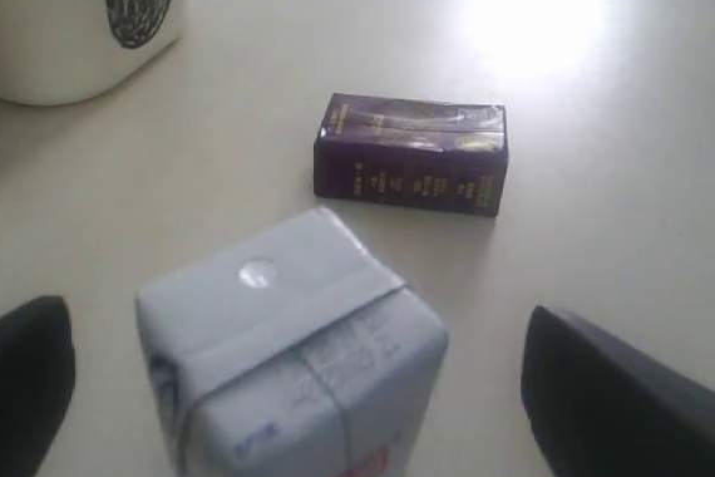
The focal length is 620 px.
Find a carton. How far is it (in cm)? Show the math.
Location: (292, 353)
Endpoints: (160, 419), (447, 344)
Apparent size = sqrt((447 - 160)^2 + (419 - 344)^2) = 297 px
True size ≈ 5.1 cm
Depth = focal length * true size / apparent size = 620 * 5.1 / 297 = 10.6 cm
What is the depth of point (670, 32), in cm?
41.2
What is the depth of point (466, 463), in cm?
19.0
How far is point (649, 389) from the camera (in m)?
0.082
